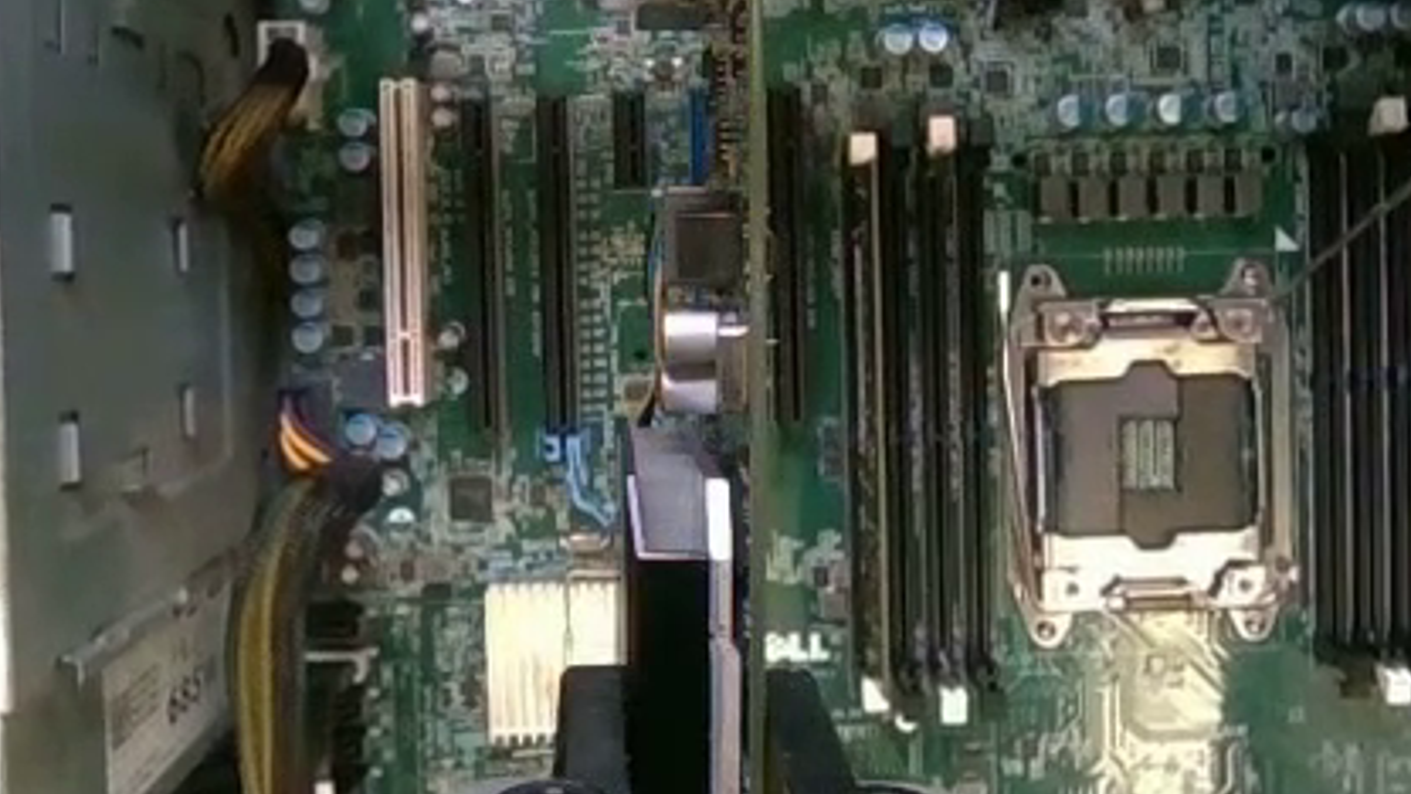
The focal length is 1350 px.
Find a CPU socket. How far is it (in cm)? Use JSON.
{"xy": [1148, 402], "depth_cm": 35.5}
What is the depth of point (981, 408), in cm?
35.6
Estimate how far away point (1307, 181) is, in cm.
35.6
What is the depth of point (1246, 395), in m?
0.356
